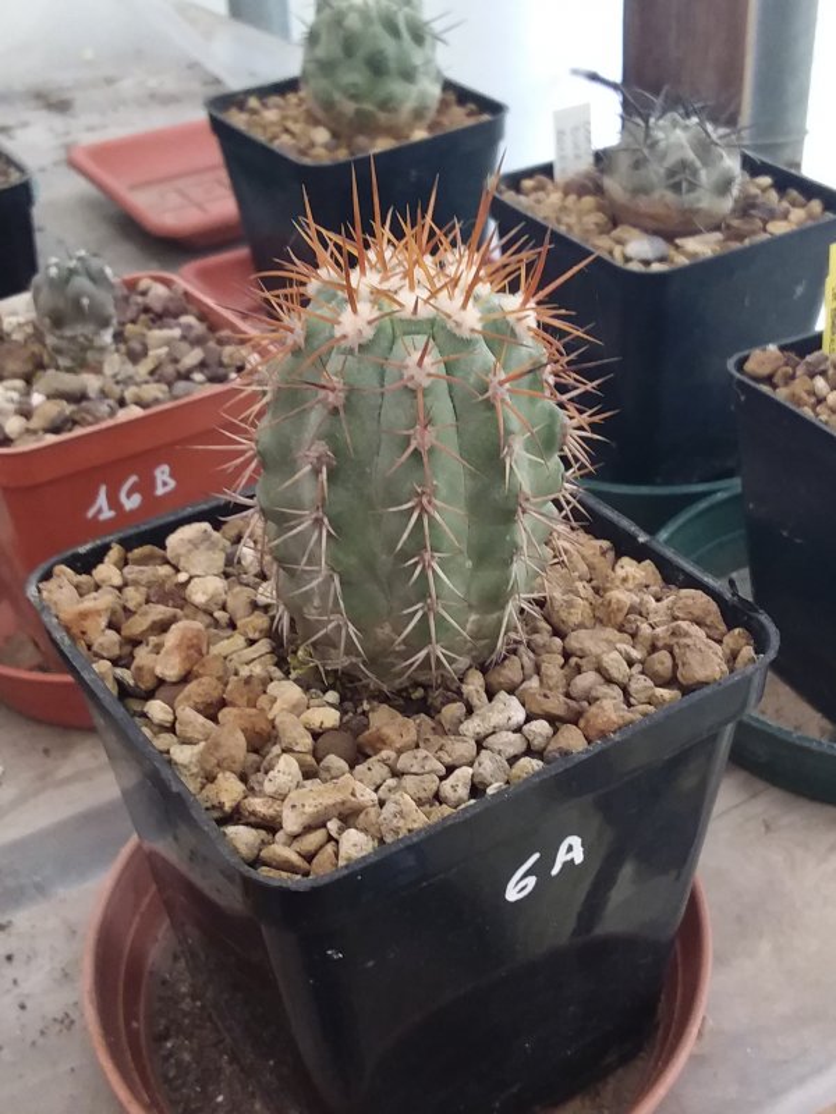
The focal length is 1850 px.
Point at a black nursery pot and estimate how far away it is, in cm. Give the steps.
Location: (332, 181)
Edges: (234, 187), (496, 162)
Apparent size = √((496 − 234)² + (187 − 162)²) = 263 px
Actual size ≈ 8.2 cm
Distance = focal length × actual size / apparent size = 1850 × 8.2 / 263 = 57.7 cm
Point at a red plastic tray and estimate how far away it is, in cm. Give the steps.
Location: (166, 181)
Edges: (71, 148), (238, 217)
Apparent size = √((238 − 71)² + (217 − 148)²) = 181 px
Actual size ≈ 7.0 cm
Distance = focal length × actual size / apparent size = 1850 × 7.0 / 181 = 71.5 cm
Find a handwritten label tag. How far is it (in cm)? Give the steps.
Location: (573, 139)
Edges: (567, 177), (577, 105)
Apparent size = √((577 − 567)² + (177 − 105)²) = 73 px
Actual size ≈ 2.2 cm
Distance = focal length × actual size / apparent size = 1850 × 2.2 / 73 = 55.8 cm
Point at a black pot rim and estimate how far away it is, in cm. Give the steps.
Location: (434, 827)
Edges: (77, 677), (762, 666)
Apparent size = √((762 − 77)² + (677 − 666)²) = 685 px
Actual size ≈ 13.0 cm
Distance = focal length × actual size / apparent size = 1850 × 13.0 / 685 = 35.1 cm
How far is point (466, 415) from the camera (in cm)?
33.5
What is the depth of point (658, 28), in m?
0.559
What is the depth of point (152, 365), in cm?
49.7
